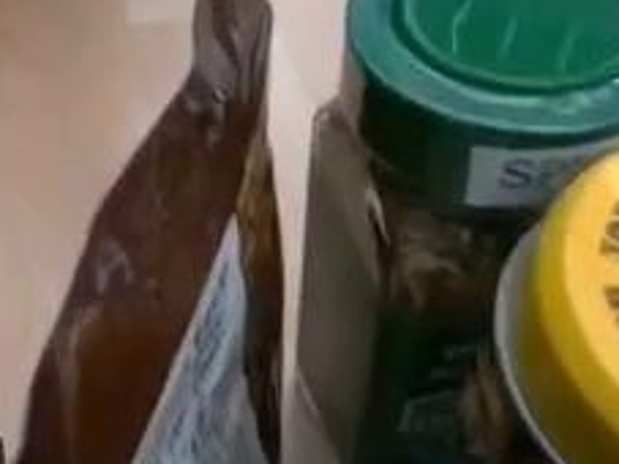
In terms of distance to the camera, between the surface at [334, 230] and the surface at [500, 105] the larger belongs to the surface at [334, 230].
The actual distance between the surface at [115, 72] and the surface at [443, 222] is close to eighteen centimetres.
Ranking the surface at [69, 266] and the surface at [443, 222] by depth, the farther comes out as the surface at [69, 266].
